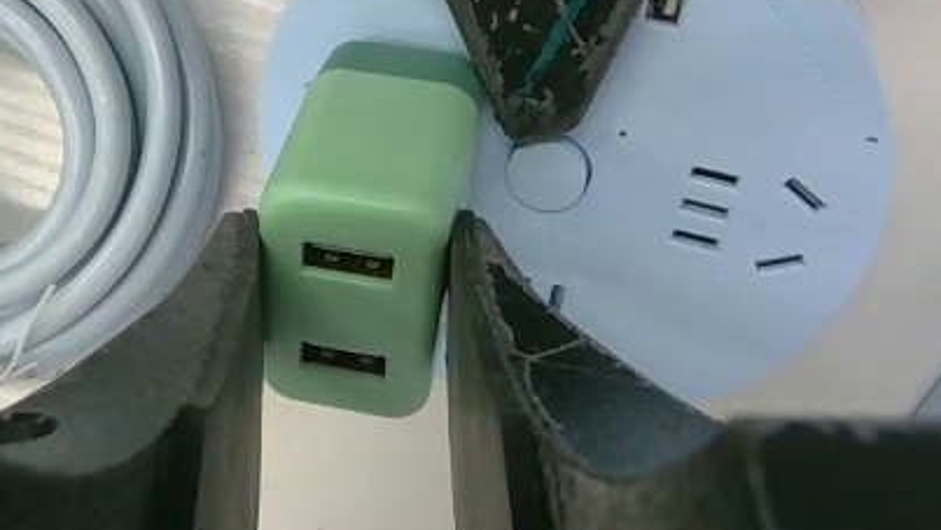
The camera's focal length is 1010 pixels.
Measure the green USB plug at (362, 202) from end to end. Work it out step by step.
True size ~ 5.6 cm
Edges: (325, 402), (392, 44)
Size in the image = sqrt((392 - 325)**2 + (402 - 44)**2) = 364 px
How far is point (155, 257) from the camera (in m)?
0.23
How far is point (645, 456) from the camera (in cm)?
6.7
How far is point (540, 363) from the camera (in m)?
0.09
